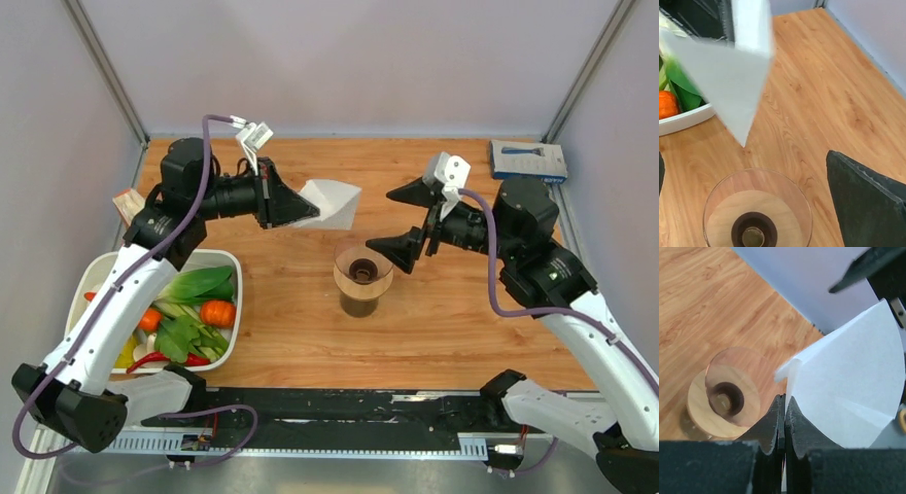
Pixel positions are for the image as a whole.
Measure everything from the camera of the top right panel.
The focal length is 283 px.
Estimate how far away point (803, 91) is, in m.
0.690
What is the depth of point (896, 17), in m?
0.692
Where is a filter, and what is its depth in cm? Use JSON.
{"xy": [729, 77], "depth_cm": 15.7}
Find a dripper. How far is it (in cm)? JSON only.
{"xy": [757, 223], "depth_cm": 36.7}
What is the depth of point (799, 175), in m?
0.560
